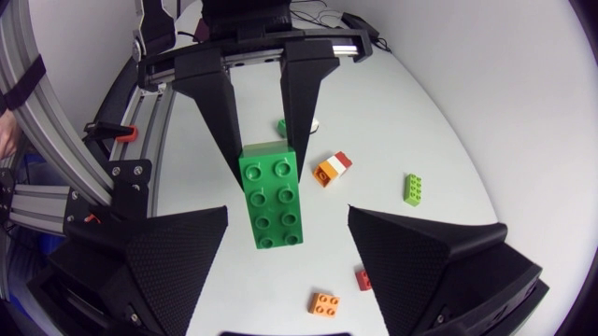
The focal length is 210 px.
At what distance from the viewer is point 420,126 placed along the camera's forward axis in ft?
1.796

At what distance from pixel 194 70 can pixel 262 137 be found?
0.279 m

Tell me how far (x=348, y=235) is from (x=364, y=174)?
132 millimetres

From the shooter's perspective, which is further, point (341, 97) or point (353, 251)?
point (341, 97)

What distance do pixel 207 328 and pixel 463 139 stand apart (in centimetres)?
87.6

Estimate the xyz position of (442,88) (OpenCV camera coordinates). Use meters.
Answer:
(0.594, -0.271, 0.648)

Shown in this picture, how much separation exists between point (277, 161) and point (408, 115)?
1.934ft

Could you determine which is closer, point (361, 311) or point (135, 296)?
point (135, 296)

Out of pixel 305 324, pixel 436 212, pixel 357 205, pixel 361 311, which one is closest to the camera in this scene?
pixel 305 324

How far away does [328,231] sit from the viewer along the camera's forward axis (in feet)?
1.010

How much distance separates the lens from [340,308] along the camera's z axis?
23.9cm

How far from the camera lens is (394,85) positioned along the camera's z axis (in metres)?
0.657

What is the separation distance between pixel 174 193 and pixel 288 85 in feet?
0.852

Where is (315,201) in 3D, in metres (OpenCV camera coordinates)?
(0.039, 0.070, 0.334)

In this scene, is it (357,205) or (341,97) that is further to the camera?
(341,97)

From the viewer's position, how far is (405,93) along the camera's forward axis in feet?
2.109

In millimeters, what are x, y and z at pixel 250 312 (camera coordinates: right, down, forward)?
(-51, 199, 216)

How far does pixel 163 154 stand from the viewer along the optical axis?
0.315 metres

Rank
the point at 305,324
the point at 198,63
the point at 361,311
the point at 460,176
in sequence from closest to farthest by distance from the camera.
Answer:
the point at 198,63
the point at 305,324
the point at 361,311
the point at 460,176

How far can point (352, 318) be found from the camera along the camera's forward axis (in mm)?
231

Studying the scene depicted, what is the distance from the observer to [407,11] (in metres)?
0.711

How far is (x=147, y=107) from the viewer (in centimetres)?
31.4

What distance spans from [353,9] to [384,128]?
1104 mm
